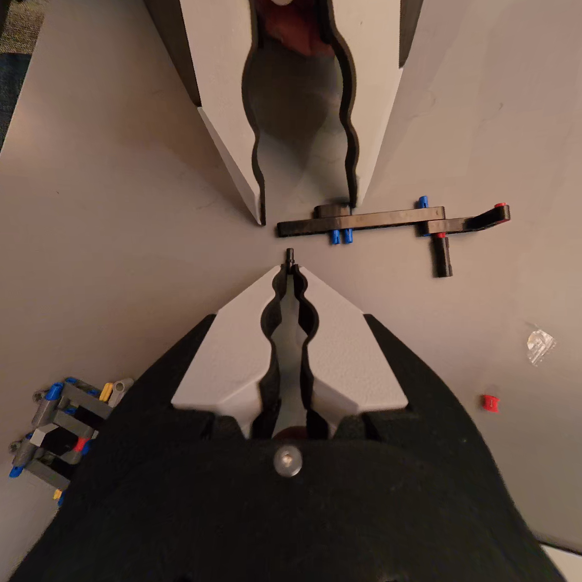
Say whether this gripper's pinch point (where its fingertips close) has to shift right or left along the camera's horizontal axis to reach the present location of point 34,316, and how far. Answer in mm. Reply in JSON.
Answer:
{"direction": "left", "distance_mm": 165}

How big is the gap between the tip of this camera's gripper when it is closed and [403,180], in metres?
0.091

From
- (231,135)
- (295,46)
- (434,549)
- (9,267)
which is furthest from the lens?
(9,267)

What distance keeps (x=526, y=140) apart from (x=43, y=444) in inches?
13.43

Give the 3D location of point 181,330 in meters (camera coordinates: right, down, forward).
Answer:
(-0.070, 0.025, 0.155)

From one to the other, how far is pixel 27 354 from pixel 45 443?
57 mm

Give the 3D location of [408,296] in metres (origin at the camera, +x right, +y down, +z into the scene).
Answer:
(0.074, 0.003, 0.154)

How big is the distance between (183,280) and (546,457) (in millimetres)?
247

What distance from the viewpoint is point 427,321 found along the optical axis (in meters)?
0.153

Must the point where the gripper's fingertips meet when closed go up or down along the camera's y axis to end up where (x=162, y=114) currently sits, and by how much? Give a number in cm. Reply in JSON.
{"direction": "up", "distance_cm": 10.2}

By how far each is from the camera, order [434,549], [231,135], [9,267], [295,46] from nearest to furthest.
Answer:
1. [434,549]
2. [231,135]
3. [295,46]
4. [9,267]

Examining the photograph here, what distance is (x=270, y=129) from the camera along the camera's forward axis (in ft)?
0.524

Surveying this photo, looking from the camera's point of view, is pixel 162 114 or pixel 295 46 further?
pixel 162 114

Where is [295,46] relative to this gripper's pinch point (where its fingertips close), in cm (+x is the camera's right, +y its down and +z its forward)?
(0.2, -12.3, -1.5)

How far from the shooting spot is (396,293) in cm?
15.4

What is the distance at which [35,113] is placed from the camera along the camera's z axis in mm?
162

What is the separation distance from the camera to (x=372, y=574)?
0.120 feet

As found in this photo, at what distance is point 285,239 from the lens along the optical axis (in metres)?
0.157

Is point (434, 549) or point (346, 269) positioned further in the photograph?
point (346, 269)

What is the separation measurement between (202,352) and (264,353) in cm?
2.0

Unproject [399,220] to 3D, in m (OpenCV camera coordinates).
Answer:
(0.067, -0.043, 0.149)

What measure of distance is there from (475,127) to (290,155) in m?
0.120

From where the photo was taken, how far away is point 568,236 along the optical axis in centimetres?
15.3

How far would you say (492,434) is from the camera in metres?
0.148

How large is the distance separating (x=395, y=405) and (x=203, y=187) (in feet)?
0.524

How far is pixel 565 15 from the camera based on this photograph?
158mm

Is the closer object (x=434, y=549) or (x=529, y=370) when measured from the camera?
(x=434, y=549)
